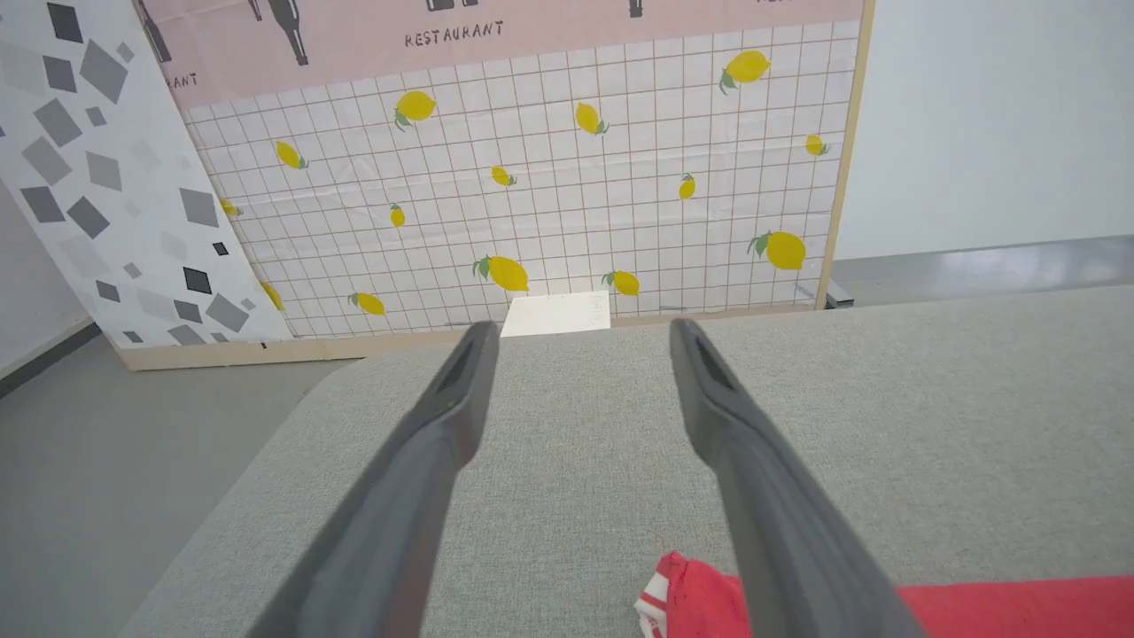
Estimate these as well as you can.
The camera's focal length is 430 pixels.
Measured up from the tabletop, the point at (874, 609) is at 18cm.
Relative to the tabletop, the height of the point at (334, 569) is 19cm.
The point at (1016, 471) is 0cm above the tabletop.
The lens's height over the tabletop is 24cm.
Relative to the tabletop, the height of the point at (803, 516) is 18cm.
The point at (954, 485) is 0cm above the tabletop.
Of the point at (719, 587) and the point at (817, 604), the point at (719, 587) is lower.
